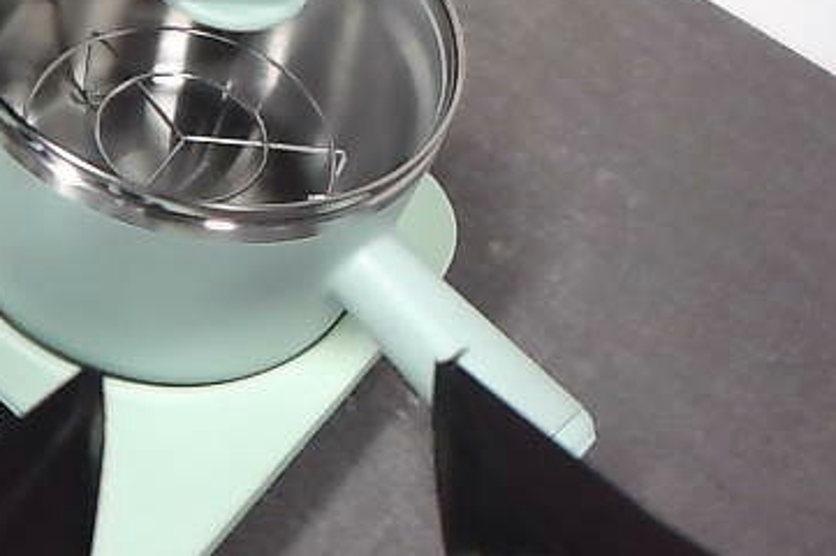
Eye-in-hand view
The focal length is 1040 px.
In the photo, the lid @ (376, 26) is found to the right of the gripper.
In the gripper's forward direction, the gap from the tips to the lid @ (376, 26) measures 230mm.
